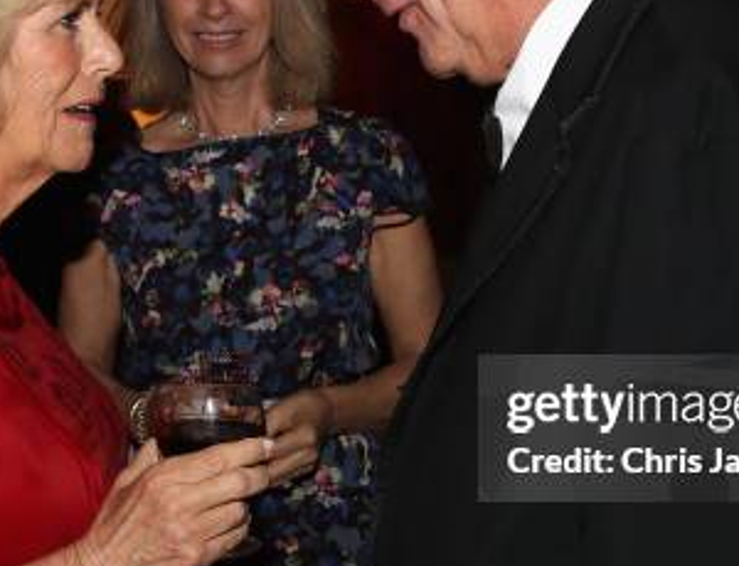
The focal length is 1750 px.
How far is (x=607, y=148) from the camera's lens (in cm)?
158

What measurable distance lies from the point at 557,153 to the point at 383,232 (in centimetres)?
173

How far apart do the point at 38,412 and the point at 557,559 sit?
0.78 metres

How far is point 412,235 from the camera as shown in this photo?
338 cm

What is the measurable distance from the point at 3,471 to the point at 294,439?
2.78 feet

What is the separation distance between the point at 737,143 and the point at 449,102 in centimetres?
401

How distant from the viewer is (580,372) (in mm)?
1564

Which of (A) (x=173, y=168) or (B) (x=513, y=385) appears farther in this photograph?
(A) (x=173, y=168)

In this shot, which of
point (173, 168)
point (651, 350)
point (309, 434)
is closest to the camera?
point (651, 350)

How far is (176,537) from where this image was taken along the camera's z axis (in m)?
1.98

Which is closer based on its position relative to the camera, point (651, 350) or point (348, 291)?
point (651, 350)

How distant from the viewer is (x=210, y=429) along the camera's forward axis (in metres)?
2.06

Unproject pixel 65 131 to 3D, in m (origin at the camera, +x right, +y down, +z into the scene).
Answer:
(-0.39, -0.19, 2.22)

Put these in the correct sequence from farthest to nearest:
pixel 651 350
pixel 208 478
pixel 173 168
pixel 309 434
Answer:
1. pixel 173 168
2. pixel 309 434
3. pixel 208 478
4. pixel 651 350

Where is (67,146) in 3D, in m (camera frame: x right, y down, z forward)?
(-0.39, -0.18, 2.23)

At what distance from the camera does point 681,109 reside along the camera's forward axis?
1554 mm

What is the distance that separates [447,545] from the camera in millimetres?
1680

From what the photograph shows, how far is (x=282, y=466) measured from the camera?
270 centimetres

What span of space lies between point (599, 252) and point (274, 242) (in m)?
1.82

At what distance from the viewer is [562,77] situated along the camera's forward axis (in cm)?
168

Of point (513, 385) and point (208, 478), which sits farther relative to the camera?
point (208, 478)

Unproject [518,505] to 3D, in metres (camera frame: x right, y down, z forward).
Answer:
(0.14, 0.20, 1.61)

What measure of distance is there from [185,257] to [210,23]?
19.1 inches
